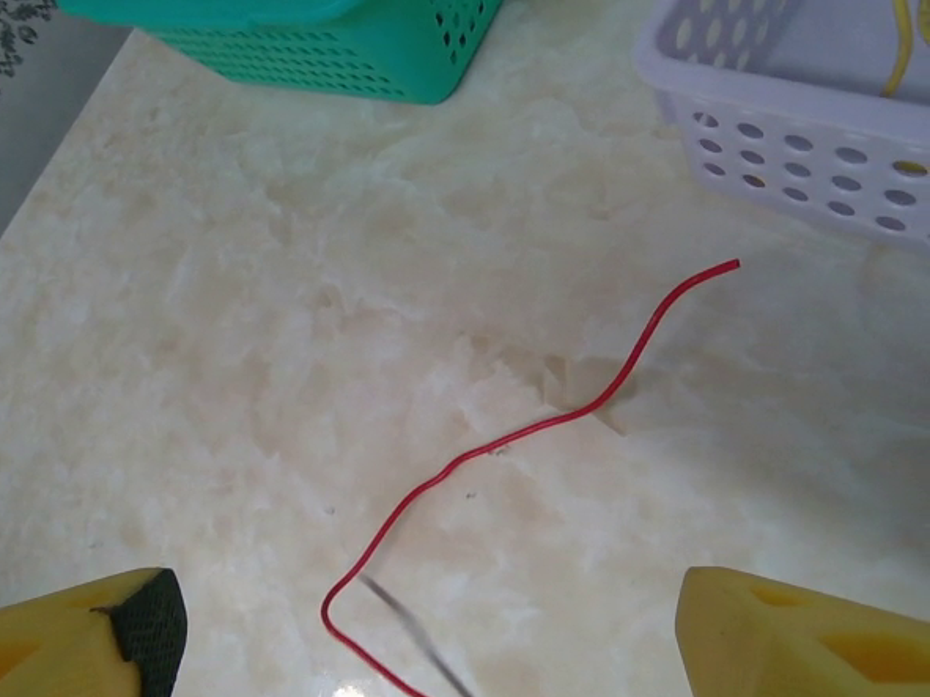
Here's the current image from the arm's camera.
Prompt: Looking at the image, is the lilac basket at [841, 173] situated on the gripper's left or right?
Response: right

Prompt: In the wrist camera image, does the gripper need to move up or down to point straight at the teal basket at [383, 40]?
Response: up

Prompt: The lilac basket at [841, 173]: how far above or below the gripper axis, as the wrist camera sees it (inches)?
Response: 1.7 up

Prompt: On which side, left or right, of the fingers is the teal basket at [383, 40]?
Response: left

